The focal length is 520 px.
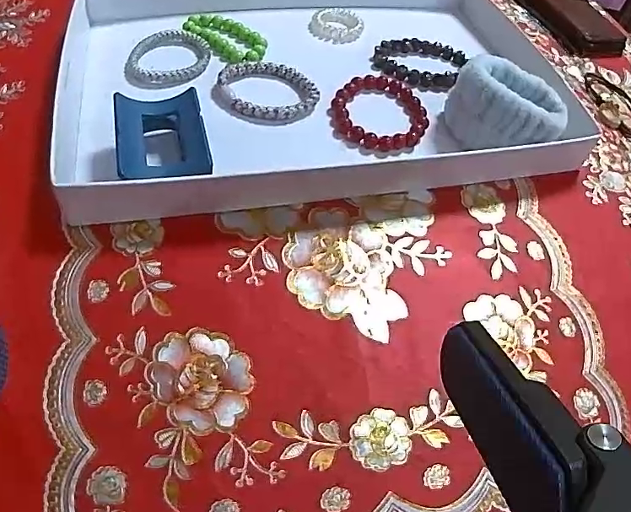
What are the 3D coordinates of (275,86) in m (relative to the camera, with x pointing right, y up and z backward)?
(-0.025, 0.112, -0.330)

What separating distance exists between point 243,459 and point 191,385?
0.040 m

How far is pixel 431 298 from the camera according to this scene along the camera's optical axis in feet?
0.856

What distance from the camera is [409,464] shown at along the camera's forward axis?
0.698ft

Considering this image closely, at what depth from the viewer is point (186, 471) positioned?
0.645ft

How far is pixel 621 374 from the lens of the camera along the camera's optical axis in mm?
249

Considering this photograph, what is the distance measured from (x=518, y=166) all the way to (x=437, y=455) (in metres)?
0.180

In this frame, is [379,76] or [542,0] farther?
[542,0]

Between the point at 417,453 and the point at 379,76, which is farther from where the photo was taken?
the point at 379,76

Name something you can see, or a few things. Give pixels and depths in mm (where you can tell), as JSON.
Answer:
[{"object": "white tray", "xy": [509, 161], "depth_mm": 295}, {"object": "small pearl ring", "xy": [333, 24]}, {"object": "pale blue scrunchie", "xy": [504, 111], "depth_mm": 289}, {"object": "red bead bracelet", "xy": [379, 111]}, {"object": "dark bead bracelet", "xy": [416, 61]}, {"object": "green bead bracelet", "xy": [226, 36]}]

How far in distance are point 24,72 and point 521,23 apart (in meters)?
0.446

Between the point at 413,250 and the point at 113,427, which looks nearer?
the point at 113,427

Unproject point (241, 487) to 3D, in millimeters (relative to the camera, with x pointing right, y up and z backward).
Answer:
(-26, -95, -197)

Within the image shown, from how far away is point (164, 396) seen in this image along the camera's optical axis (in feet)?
0.697

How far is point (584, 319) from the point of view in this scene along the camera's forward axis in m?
0.266

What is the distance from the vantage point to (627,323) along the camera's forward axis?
26.9 centimetres

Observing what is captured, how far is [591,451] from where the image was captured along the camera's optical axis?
0.075 m

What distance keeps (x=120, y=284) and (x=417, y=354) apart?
0.146m
